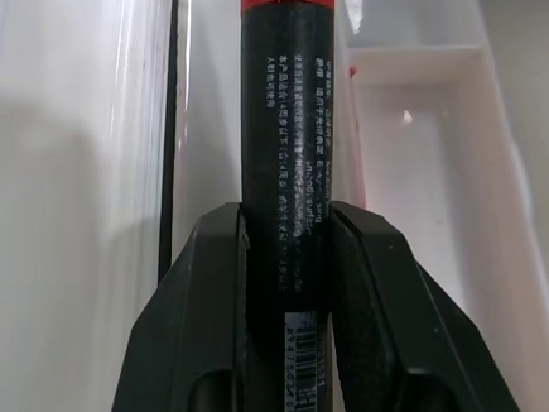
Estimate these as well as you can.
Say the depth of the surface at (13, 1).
4 in.

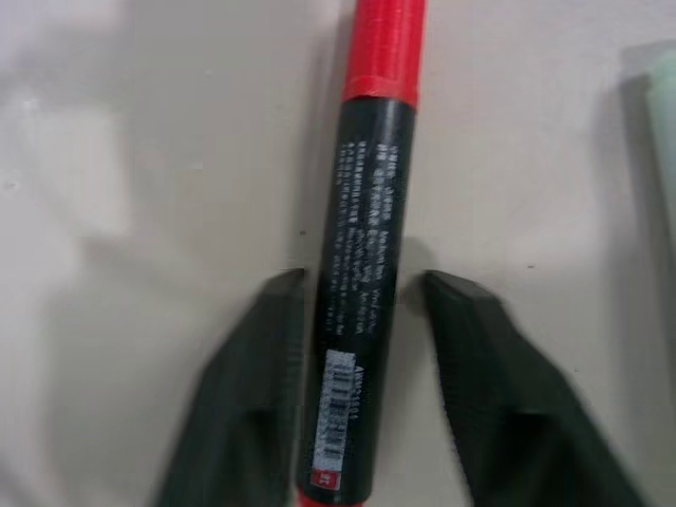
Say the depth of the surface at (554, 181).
4 in.

